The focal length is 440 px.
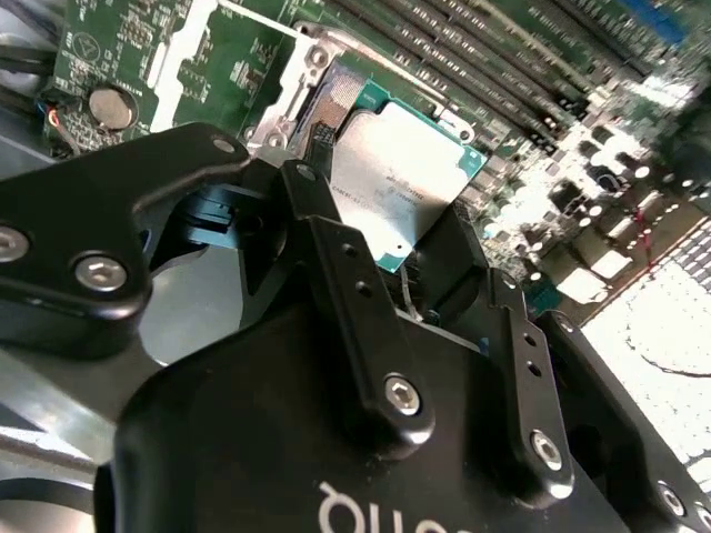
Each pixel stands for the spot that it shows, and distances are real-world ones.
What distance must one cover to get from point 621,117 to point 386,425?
0.23m

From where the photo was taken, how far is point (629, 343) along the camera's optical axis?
1.100 ft

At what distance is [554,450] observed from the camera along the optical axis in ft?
0.25

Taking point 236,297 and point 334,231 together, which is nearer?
point 334,231

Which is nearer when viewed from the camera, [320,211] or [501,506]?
[501,506]

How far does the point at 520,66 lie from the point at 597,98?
38mm

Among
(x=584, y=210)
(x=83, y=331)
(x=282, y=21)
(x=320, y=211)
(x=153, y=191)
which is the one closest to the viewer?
(x=83, y=331)

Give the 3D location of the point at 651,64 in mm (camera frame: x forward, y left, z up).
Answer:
(203, -139, 93)

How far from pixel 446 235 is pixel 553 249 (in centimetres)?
14.7

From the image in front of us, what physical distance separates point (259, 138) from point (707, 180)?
0.736 ft

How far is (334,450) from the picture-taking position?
0.207 ft

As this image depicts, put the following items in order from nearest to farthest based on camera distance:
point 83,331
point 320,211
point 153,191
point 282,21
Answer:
1. point 83,331
2. point 153,191
3. point 320,211
4. point 282,21

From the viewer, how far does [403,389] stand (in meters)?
0.07

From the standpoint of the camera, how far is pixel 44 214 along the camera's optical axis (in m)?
0.07

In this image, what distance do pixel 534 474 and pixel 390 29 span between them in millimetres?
191

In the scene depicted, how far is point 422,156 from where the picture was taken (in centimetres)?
14.4

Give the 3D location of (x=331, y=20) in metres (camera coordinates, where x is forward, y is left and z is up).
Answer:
(0.199, 0.010, 0.111)

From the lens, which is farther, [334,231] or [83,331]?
[334,231]

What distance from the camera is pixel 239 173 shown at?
0.349ft

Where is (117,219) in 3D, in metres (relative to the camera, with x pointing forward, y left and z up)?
(0.073, 0.039, 0.008)

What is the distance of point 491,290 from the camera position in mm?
123

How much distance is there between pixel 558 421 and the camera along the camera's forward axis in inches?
3.27

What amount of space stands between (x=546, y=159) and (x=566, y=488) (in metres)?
0.20
